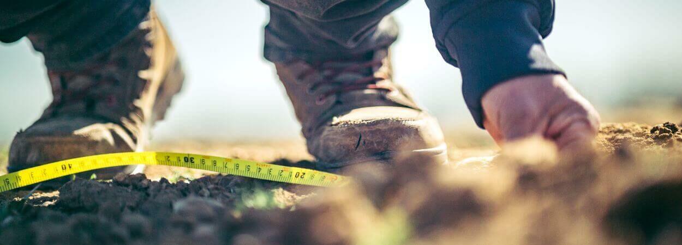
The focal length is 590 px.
**Question:** Actual length of the boot toe cap at pixel column 376, row 135, please. [centimetres] Return JSON.
**Answer:** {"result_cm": 10.5}

**Question:** How broad is the work boot at pixel column 104, row 103 (centimetres)? Return JSON.
**Answer:** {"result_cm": 9.7}

**Question:** To grasp the muddy work boot at pixel column 358, row 112, what opening width is needed (centimetres)? Return JSON.
**Answer:** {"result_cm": 11.4}

**Question:** Which of the boot toe cap at pixel column 376, row 135 or the work boot at pixel column 104, row 103 is the shorter distance from the camera? Return JSON.
**Answer:** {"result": "boot toe cap"}

**Question:** Let me know the depth of the muddy work boot at pixel column 358, row 112. [centimetres] Return JSON.
**Answer:** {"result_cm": 49.9}

**Question:** Give me the range from the camera to the boot sole at pixel column 390, row 157. [centimetres] Return JSON.
**Answer:** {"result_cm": 47.0}

